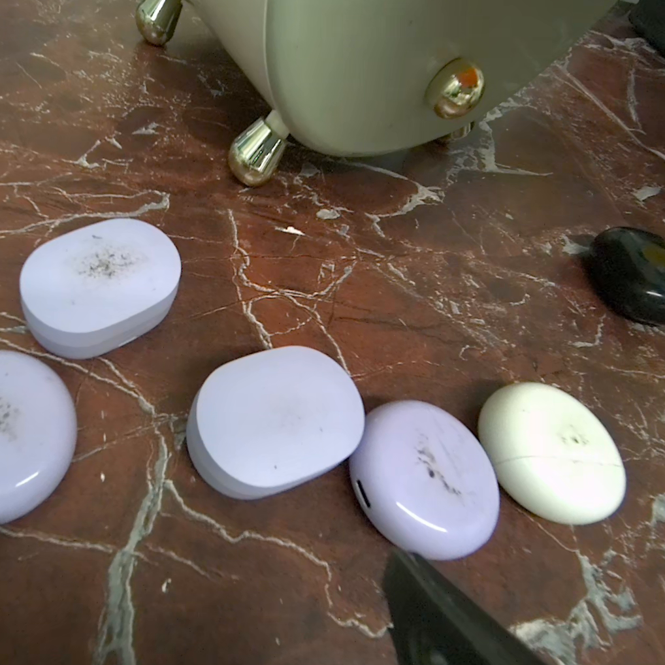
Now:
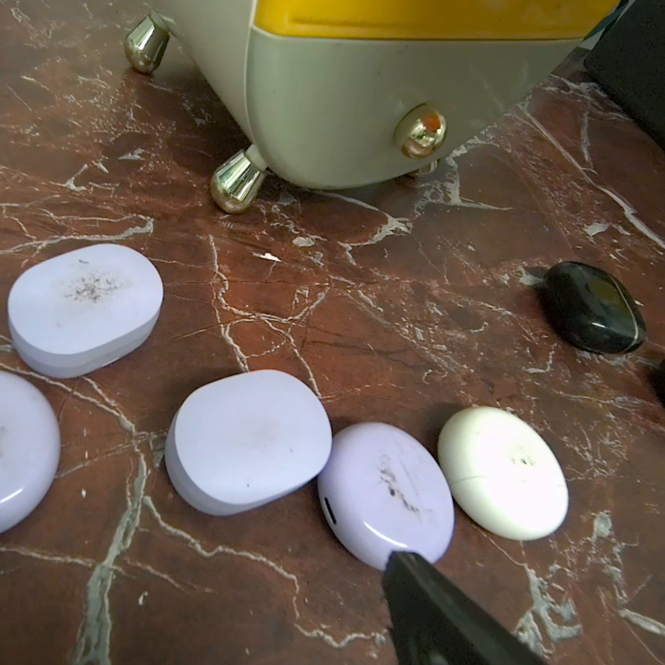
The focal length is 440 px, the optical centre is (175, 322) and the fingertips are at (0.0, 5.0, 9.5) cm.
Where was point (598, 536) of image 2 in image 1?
[658, 520]
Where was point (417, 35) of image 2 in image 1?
out of view
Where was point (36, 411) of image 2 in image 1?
[51, 392]
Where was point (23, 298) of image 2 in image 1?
[35, 276]
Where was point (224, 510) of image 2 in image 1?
[250, 494]
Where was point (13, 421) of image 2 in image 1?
[27, 402]
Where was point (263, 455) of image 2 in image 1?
[291, 435]
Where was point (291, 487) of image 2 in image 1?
[320, 469]
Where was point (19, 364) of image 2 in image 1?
[33, 346]
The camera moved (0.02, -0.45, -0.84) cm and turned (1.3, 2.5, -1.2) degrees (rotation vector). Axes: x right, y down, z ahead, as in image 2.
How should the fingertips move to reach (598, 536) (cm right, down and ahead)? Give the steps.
Match in image 1: (658, 520)
Lens distortion: small
With the camera's turn undone = (658, 520) rotated by (-1.3, -2.5, 1.2) degrees = (618, 532)
Disparity in x = 618 − 598 = 20 px
Pixels from centre = 618 − 175 = 443 px
Depth = (focal length × move right − pixels from centre × move ahead) / disparity = (440 × 0.02 − 443 × (-0.84)) / 20 = (8.8 − (-372.12)) / 20 = 380.92 / 20 = 19.0 cm
Right of the camera ≈ 18.4 cm
Down from the camera ≈ 8.7 cm
Offset = (right, down, depth) − fingertips = (18.4, 8.7, 19.0) − (0.0, 5.0, 9.5) = (18.4, 3.7, 9.5) cm
Would the fingertips close on that exact spot? no
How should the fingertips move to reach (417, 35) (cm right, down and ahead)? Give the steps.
Match in image 1: out of view, so can't triangulate
Depth ≈ 17.3 cm
Right of the camera ≈ 9.5 cm
Down from the camera ≈ -10.6 cm
Offset = (right, down, depth) − fingertips = (9.5, -10.6, 17.3) − (0.0, 5.0, 9.5) = (9.5, -15.6, 7.8) cm
Would the fingertips close on that exact spot? no
